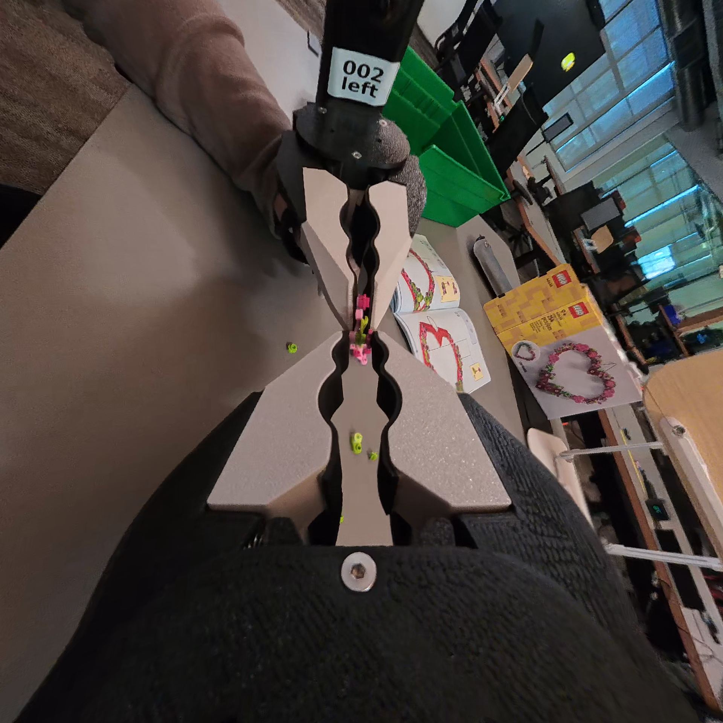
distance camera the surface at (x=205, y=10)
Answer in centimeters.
Close to 21.9 centimeters.
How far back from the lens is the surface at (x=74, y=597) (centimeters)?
About 12.7 centimeters from the camera.
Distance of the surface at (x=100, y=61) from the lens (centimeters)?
The depth is 108.4 centimeters.
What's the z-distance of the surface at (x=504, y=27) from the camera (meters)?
4.051 meters or so.
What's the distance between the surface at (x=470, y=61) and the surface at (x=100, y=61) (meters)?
Estimated: 2.907 meters.
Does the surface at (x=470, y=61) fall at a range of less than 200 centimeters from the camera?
No.
